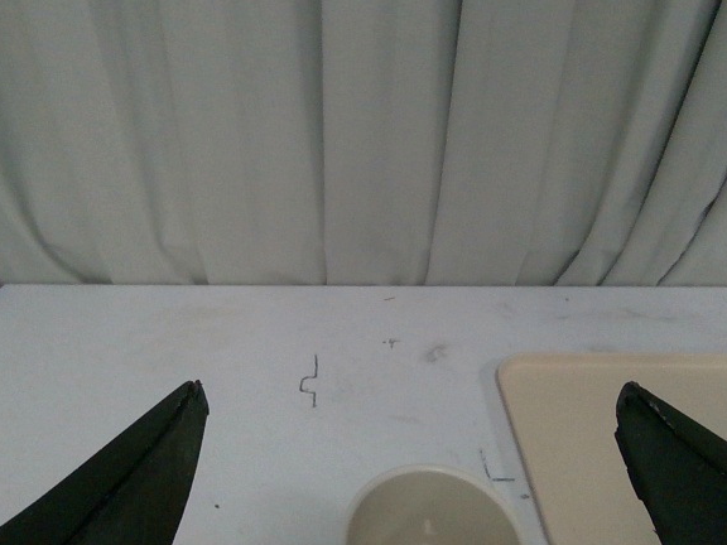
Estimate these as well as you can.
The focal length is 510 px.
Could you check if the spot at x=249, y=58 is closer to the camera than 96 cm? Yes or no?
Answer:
Yes.
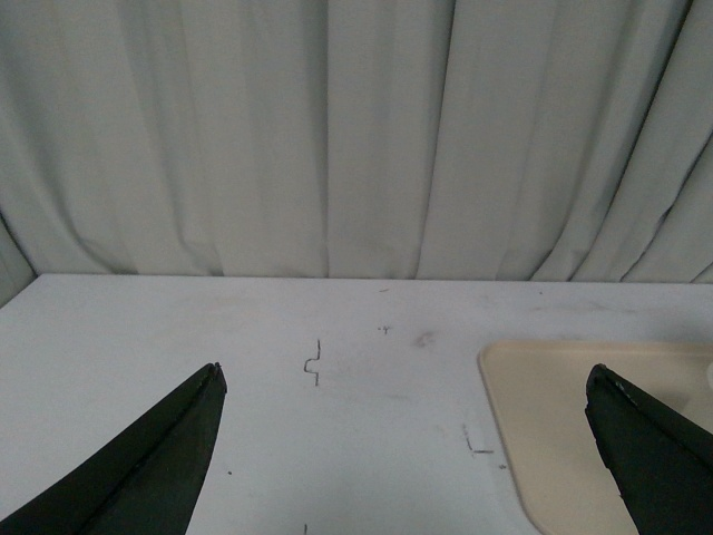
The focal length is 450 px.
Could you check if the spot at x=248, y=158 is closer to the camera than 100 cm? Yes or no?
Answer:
Yes.
